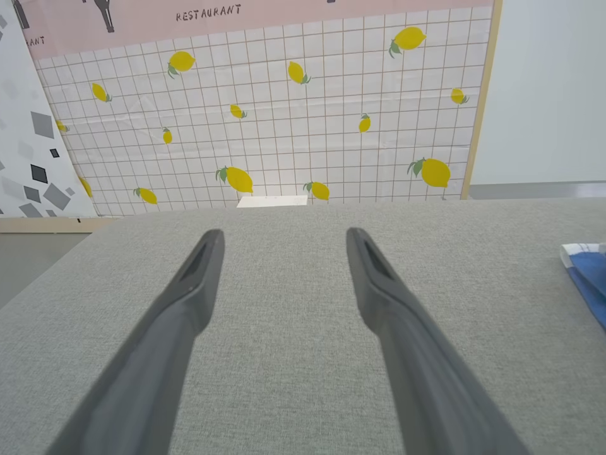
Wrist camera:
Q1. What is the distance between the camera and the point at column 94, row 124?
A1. Roughly 88.8 cm from the viewpoint.

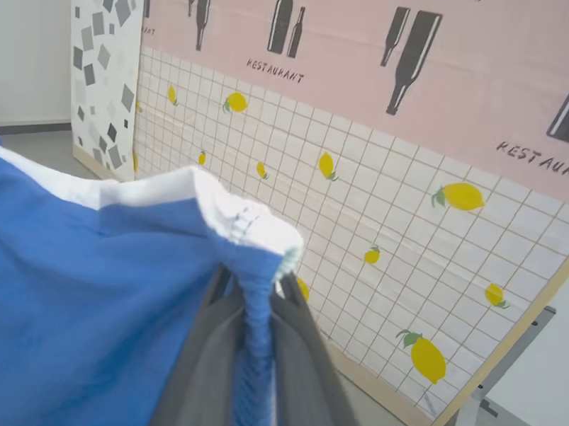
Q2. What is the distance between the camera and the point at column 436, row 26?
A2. Roughly 65.7 cm from the viewpoint.

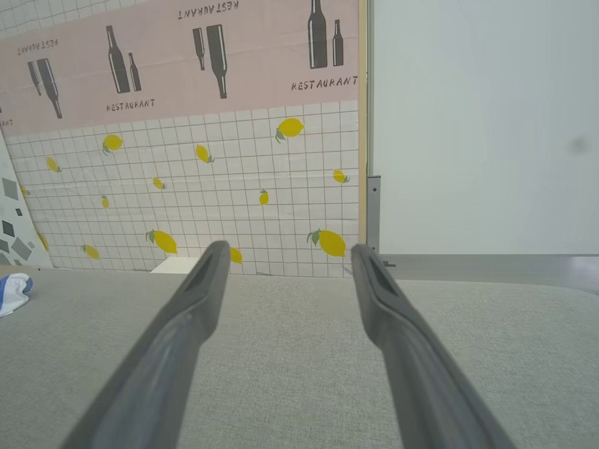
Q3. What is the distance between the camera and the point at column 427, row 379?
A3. Roughly 6.5 cm from the viewpoint.

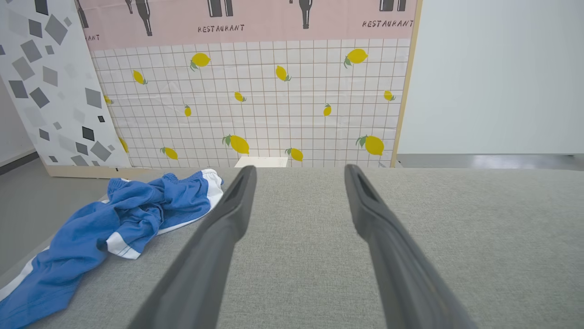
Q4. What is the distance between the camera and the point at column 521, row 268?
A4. Roughly 22.8 cm from the viewpoint.

